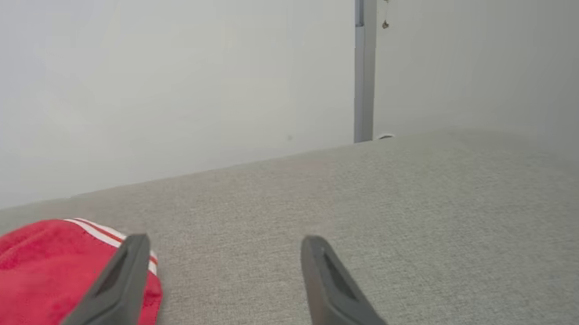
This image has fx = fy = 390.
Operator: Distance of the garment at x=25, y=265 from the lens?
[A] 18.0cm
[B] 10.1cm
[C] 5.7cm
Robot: [A] 18.0cm
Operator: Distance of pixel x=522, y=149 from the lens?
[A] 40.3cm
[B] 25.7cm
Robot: [A] 40.3cm
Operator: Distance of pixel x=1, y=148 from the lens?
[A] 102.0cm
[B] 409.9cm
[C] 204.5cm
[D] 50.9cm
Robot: [D] 50.9cm
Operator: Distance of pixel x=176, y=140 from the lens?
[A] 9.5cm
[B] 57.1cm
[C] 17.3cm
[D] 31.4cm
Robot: [B] 57.1cm
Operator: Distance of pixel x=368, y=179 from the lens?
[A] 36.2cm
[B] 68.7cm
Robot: [A] 36.2cm
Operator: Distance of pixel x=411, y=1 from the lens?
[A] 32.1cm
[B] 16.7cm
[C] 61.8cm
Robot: [C] 61.8cm
